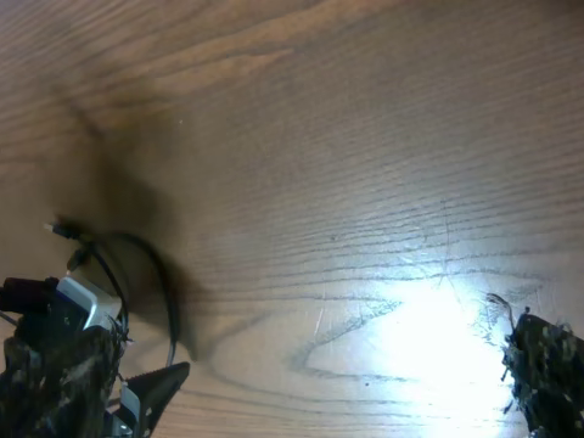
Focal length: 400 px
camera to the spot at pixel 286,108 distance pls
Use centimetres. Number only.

26.7

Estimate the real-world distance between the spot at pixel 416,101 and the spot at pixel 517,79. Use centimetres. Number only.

5.3

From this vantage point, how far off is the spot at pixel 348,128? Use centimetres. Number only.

25.3

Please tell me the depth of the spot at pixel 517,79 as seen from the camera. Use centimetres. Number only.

20.8

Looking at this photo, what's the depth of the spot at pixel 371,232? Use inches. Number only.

10.4

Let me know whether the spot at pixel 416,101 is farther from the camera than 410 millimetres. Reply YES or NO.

NO

